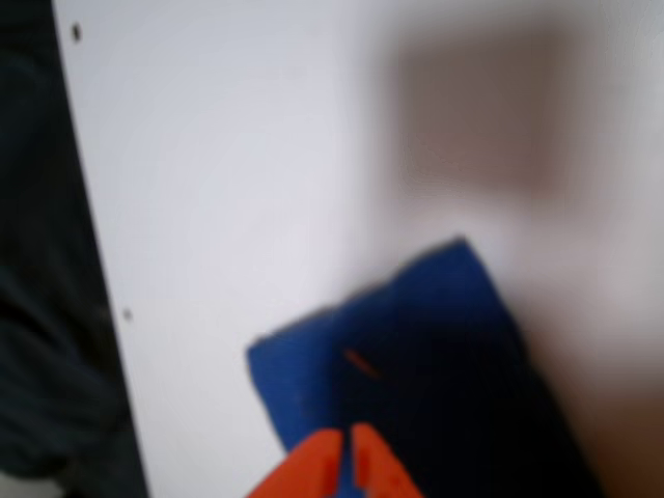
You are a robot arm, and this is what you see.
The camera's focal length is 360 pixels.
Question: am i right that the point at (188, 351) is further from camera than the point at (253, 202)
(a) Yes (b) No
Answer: (a) Yes

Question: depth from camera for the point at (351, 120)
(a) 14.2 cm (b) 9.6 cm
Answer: (b) 9.6 cm

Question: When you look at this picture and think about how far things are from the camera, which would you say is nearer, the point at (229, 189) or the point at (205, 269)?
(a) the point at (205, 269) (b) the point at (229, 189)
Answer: (b) the point at (229, 189)

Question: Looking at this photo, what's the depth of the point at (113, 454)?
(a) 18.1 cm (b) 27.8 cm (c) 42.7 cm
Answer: (c) 42.7 cm

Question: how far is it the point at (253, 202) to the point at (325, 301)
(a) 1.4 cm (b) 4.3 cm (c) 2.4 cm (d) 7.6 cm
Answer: (b) 4.3 cm

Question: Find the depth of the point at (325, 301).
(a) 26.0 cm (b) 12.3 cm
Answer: (b) 12.3 cm

